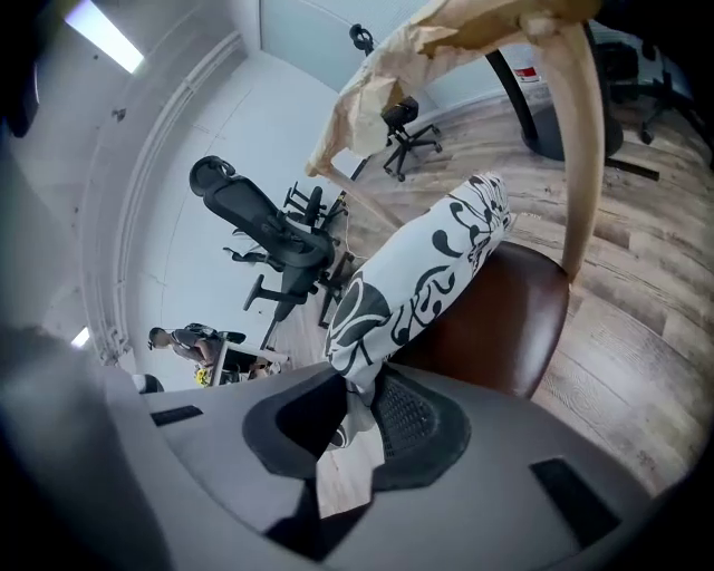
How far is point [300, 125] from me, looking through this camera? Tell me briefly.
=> The camera is separated from point [300, 125] by 73.1 inches.
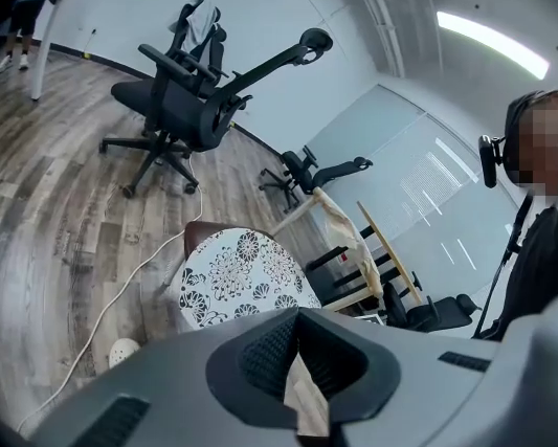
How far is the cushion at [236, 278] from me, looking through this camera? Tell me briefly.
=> The camera is separated from the cushion at [236, 278] by 14.7 inches.
